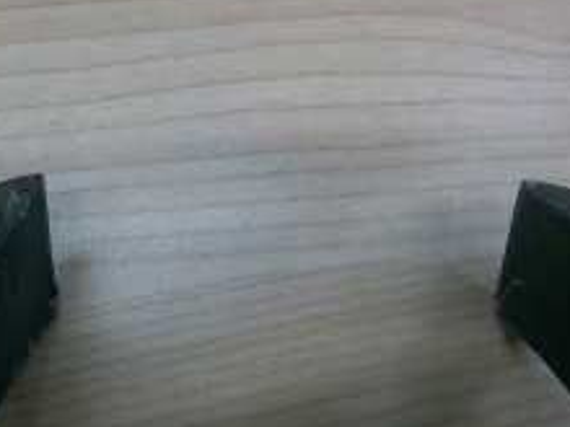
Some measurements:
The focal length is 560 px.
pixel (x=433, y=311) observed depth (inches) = 4
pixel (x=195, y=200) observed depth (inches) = 4
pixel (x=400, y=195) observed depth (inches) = 4
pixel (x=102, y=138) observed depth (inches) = 4
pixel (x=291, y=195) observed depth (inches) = 4
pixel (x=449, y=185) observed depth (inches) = 5
